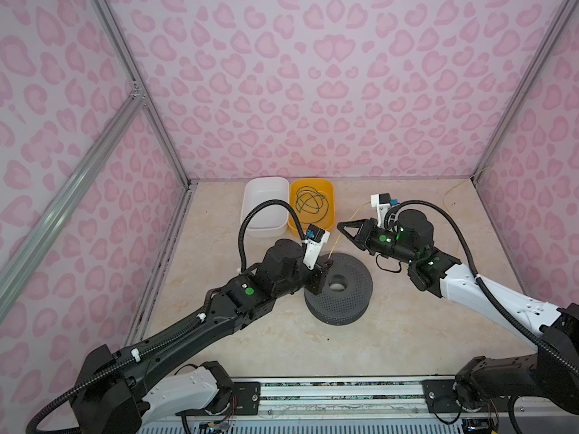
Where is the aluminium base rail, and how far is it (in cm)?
(323, 406), 74.1 cm
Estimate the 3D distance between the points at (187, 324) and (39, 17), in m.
0.700
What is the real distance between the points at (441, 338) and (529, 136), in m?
0.688
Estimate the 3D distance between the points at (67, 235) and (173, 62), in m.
0.555
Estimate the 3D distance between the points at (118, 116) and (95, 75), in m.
0.109
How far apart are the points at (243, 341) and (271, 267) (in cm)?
39.9
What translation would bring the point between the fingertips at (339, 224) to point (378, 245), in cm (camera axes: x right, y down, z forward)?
8.2, 4.2, -8.3
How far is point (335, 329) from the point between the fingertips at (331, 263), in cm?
22.8
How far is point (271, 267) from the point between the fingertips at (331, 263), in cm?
23.2
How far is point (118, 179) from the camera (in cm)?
87.5
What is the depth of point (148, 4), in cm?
79.4
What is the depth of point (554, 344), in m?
0.411
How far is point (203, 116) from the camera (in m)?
1.042
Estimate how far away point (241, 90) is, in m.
0.979
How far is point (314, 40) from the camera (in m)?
0.873
